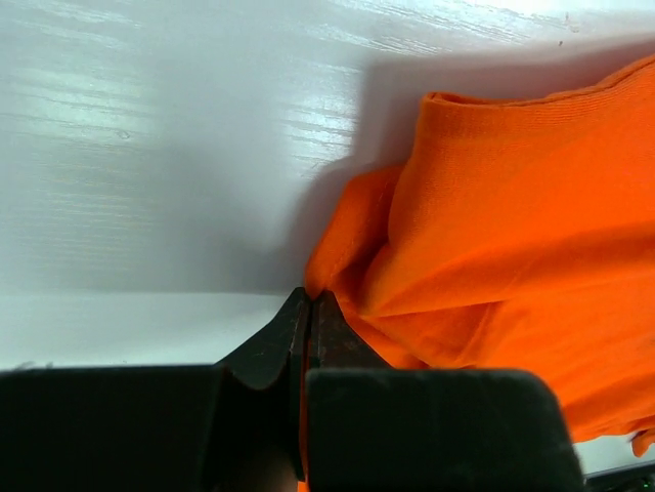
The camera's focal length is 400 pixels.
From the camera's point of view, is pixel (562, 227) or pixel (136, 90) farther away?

Pixel (562, 227).

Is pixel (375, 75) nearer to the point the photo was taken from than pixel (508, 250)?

Yes.

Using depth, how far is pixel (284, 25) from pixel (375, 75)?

0.027 meters.

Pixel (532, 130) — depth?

0.117 meters.

